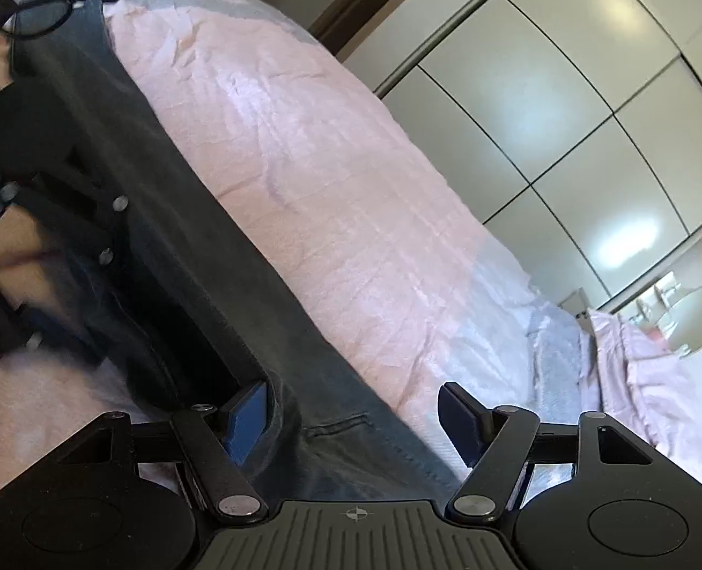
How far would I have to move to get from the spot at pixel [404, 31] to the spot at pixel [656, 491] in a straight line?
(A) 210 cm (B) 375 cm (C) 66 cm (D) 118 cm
A
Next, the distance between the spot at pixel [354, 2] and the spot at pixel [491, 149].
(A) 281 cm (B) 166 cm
B
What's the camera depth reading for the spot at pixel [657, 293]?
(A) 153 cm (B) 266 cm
A
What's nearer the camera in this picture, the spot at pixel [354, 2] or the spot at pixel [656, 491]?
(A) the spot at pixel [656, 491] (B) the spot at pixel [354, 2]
A
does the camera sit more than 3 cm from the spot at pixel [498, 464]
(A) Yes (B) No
A
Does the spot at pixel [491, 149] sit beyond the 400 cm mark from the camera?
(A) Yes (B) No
B
